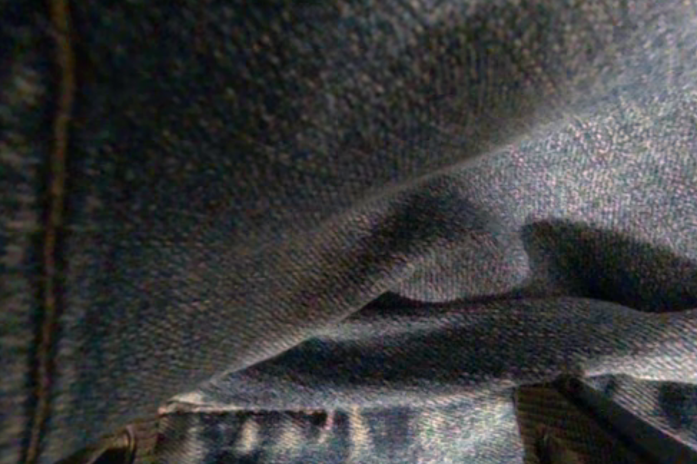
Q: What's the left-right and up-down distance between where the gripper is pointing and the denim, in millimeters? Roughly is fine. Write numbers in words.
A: left by four millimetres; up by forty-two millimetres
